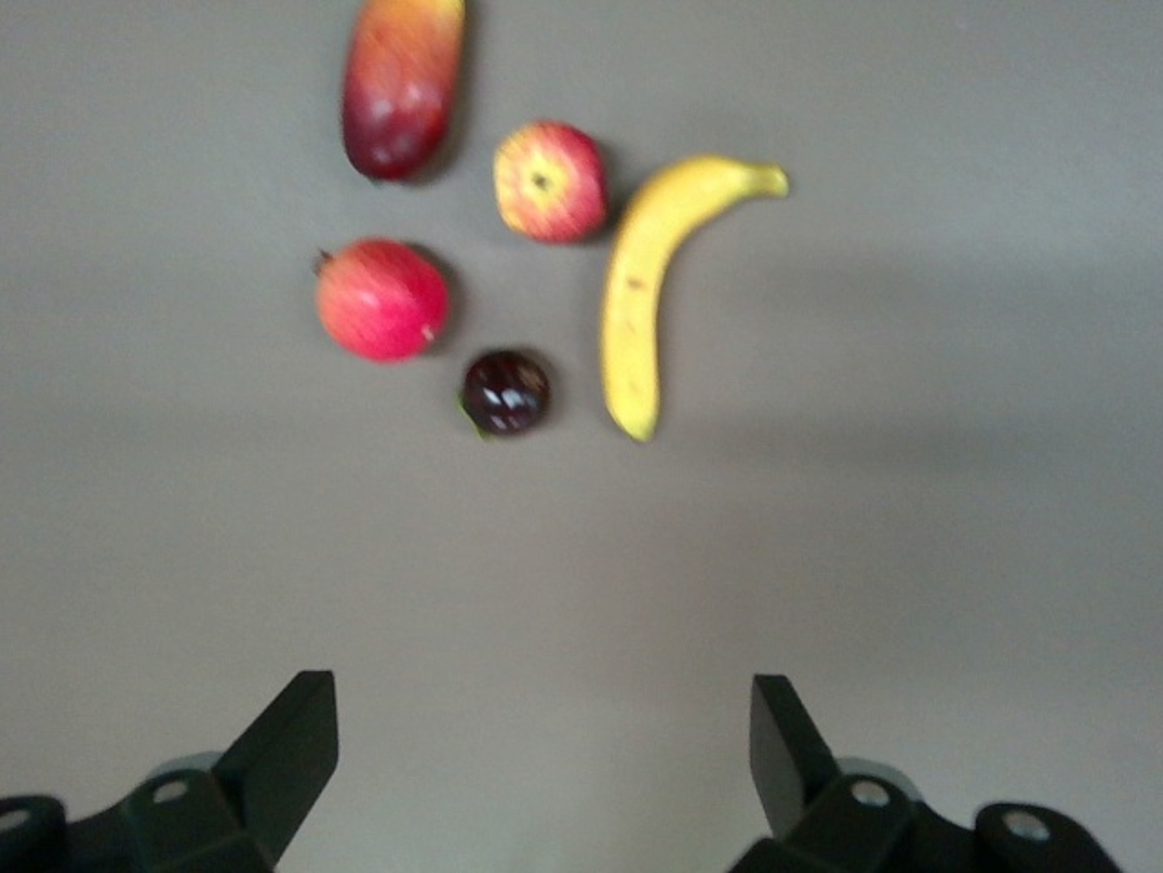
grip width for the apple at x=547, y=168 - 64 mm.
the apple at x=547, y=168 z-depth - 398 mm.
